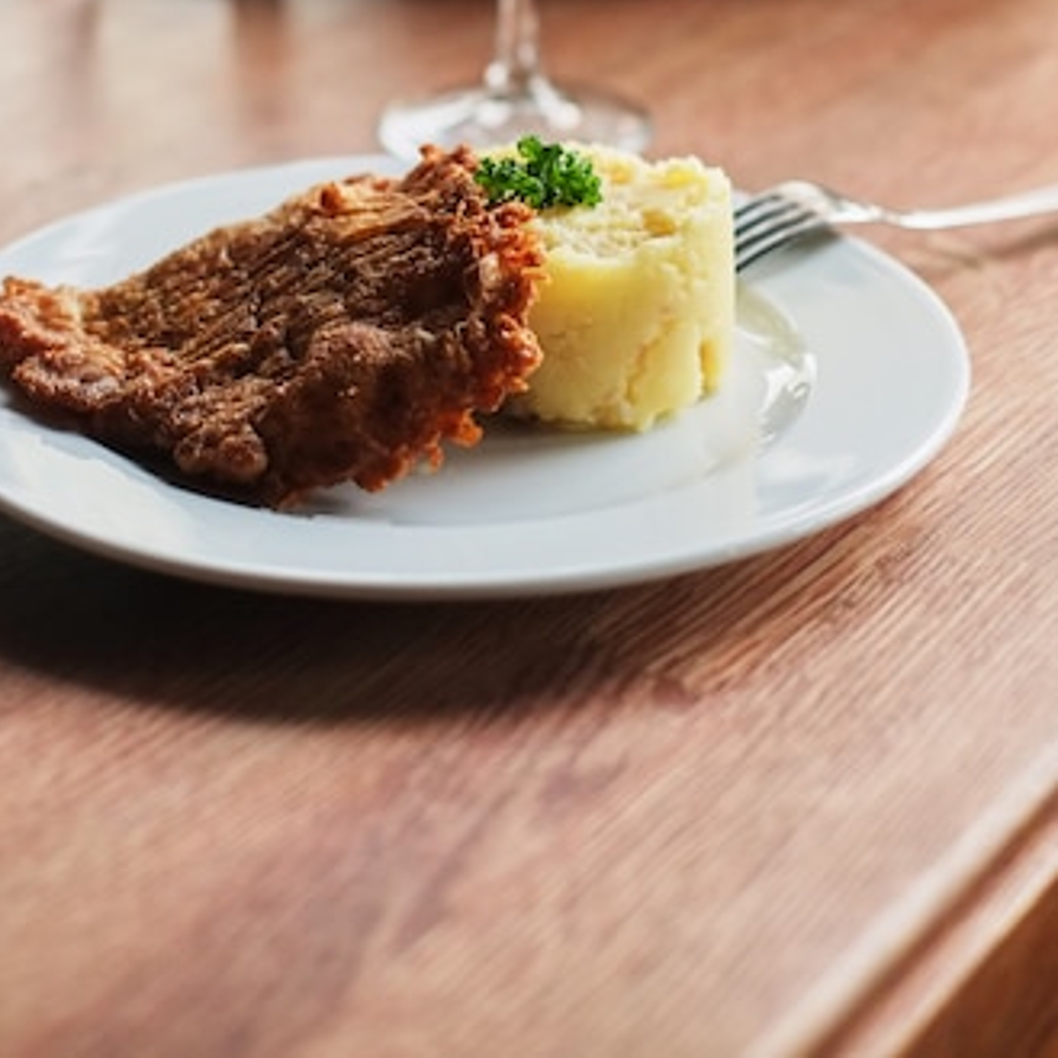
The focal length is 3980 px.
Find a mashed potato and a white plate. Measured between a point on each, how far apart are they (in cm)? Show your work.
Mashed potato: pixel (635, 297), depth: about 96.1 cm
White plate: pixel (503, 496), depth: about 94.4 cm
Gap across the image: about 5.7 cm
Depth gap = 96.1 - 94.4 = 1.7 cm
Distance = sqrt(gap across the image^2 + depth gap^2) = sqrt(5.7^2 + 1.7^2) = 5.9 cm
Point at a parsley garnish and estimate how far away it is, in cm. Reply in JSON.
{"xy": [541, 175], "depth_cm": 98.7}
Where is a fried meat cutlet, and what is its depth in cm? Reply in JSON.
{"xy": [297, 336], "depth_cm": 96.4}
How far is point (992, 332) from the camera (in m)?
1.08
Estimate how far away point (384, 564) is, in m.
0.90
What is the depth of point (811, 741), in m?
0.87
